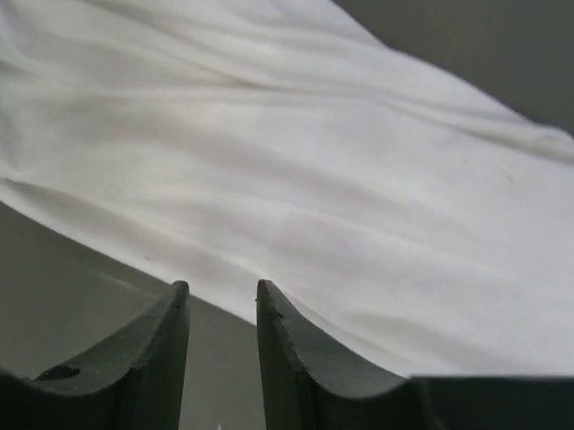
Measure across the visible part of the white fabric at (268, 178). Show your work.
True span ~ 16.0 cm
Edge pixels: (211, 301), (345, 14)
Apparent span = sqrt((345 - 211)**2 + (301 - 14)**2) = 317 px
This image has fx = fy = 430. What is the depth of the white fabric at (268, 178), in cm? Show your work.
Distance from the camera = focal length * true span / apparent span = 430 * 16.0 / 317 = 21.7 cm
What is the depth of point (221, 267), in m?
0.226
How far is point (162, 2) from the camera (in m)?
0.187
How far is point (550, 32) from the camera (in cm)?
21.9
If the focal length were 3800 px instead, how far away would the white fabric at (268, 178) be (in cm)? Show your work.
Distance from the camera = focal length * true span / apparent span = 3800 * 16.0 / 317 = 191.8 cm
